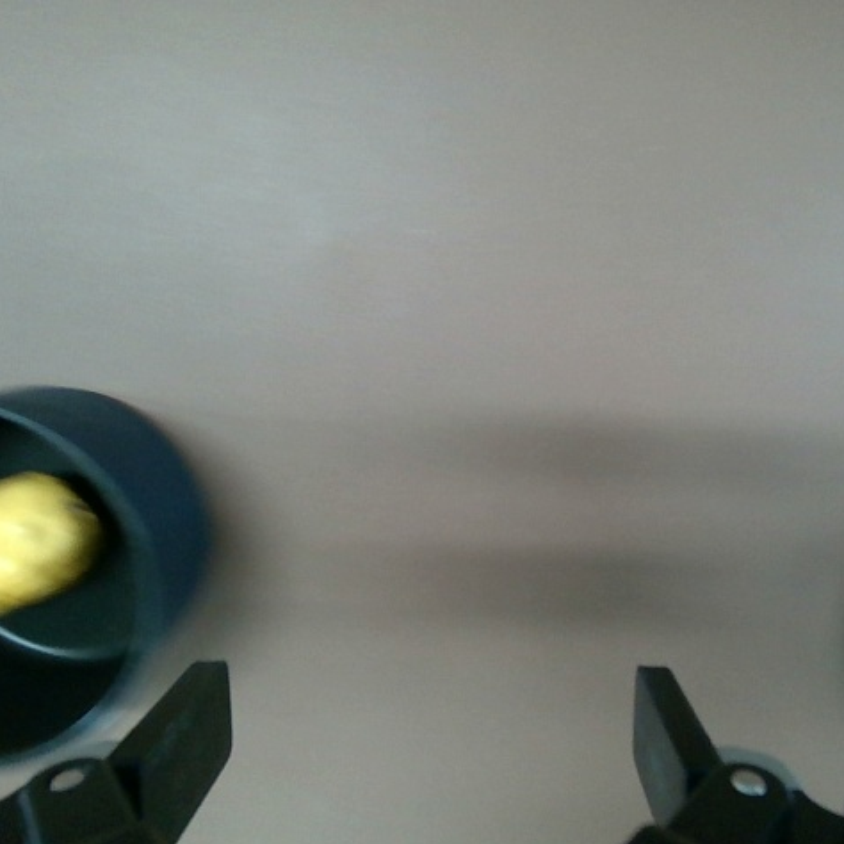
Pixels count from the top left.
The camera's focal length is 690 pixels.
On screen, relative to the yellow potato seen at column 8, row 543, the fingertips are lower.
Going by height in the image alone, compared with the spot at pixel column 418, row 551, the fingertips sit lower.
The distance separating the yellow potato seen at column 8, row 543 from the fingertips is 27.3 cm.
